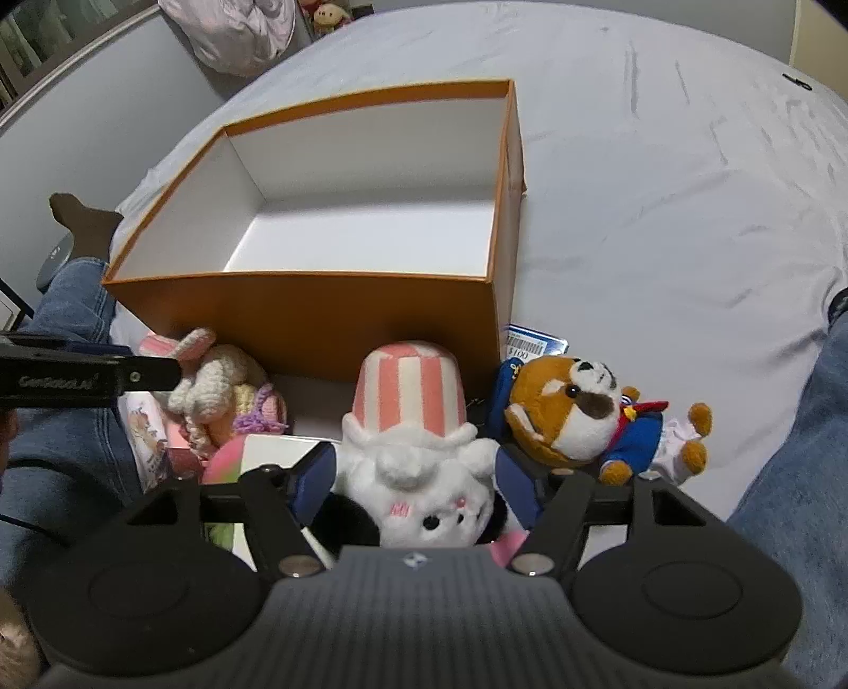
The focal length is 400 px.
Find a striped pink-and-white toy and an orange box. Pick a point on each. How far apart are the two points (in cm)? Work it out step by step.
Striped pink-and-white toy: pixel (407, 383), depth ≈ 19.1 cm
Orange box: pixel (322, 233), depth ≈ 38.0 cm
Offset in the image plane ≈ 16.4 cm
Depth offset = 38.0 − 19.1 = 18.9 cm
Total distance = √(offset in the image plane² + depth offset²) = √(16.4² + 18.9²) = 25.0 cm
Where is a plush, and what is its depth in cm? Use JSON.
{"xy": [570, 415], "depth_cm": 19.7}
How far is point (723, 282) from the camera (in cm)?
26.0
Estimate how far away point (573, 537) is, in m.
0.063
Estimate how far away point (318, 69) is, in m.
0.701
